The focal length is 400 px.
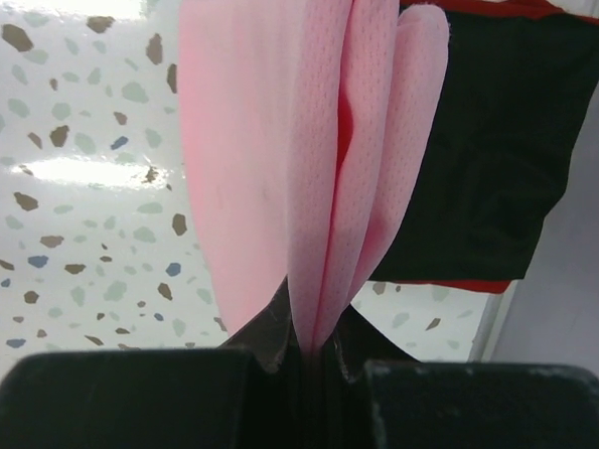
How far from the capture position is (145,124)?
0.315m

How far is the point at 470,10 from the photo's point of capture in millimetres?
263

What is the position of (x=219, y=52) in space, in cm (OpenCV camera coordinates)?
(-4.5, -9.7, 22.7)

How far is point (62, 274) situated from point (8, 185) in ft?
0.289

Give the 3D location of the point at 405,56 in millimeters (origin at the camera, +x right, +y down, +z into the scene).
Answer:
(21, -34, 80)

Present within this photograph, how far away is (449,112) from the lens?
283mm

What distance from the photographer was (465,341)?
39.8 centimetres

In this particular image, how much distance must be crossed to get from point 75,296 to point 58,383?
1.307 ft

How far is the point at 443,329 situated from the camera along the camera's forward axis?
39.2 cm

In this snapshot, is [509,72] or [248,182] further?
[509,72]

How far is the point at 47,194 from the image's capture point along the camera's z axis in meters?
0.339

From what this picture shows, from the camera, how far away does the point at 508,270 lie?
0.313 meters

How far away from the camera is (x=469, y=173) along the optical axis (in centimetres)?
29.1

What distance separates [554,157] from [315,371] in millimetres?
278

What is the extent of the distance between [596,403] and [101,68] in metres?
0.345

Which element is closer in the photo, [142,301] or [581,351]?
[581,351]

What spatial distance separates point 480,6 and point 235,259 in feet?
0.791

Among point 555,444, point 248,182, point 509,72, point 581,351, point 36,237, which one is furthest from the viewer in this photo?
point 36,237

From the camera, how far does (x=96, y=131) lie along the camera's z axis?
31.8cm

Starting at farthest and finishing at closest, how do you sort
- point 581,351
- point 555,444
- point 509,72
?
point 581,351
point 509,72
point 555,444

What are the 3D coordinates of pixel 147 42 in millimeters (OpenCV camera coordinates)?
(-110, -132, 293)

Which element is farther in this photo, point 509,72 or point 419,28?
point 509,72
